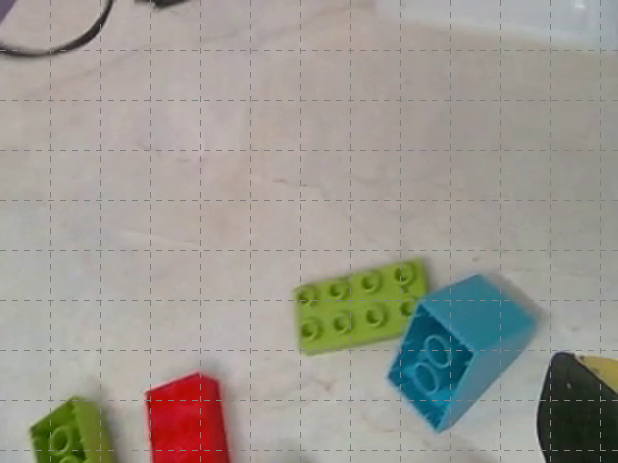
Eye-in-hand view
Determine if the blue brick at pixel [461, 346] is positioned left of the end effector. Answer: no
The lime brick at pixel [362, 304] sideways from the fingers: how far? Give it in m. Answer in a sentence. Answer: The side-to-side move that centers the gripper on the lime brick at pixel [362, 304] is 0.050 meters to the right.
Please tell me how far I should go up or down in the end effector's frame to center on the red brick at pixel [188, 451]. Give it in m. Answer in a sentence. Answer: Looking through the wrist camera, the vertical separation between the gripper's forward line and the red brick at pixel [188, 451] is 0.201 meters down.
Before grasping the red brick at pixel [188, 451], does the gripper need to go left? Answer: yes
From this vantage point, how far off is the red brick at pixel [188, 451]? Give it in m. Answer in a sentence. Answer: The range from the camera to the red brick at pixel [188, 451] is 0.322 meters.
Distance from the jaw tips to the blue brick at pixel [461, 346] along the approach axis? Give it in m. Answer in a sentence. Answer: Along the gripper's pointing direction, the blue brick at pixel [461, 346] lies ahead of the fingertips by 0.143 meters.
